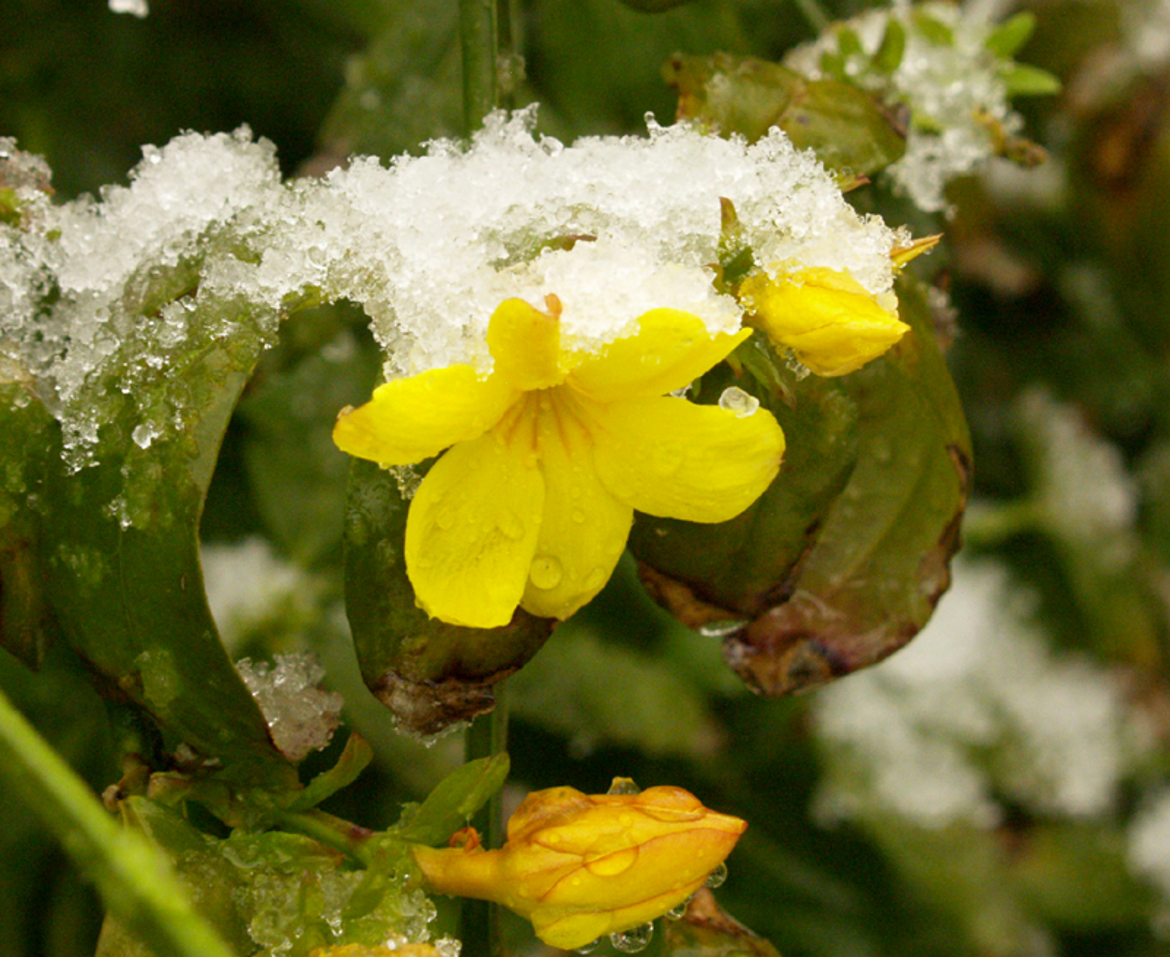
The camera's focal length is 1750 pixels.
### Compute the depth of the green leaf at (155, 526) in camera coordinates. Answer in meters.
Roughly 0.103 m.

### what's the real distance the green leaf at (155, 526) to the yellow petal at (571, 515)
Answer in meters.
Roughly 0.024 m.

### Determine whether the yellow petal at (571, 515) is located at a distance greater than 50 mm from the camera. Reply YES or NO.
YES.

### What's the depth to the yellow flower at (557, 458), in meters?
Roughly 0.105 m.

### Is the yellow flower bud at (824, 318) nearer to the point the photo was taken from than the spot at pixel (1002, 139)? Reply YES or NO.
YES.

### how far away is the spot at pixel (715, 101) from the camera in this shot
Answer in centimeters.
Roughly 12.3 cm.

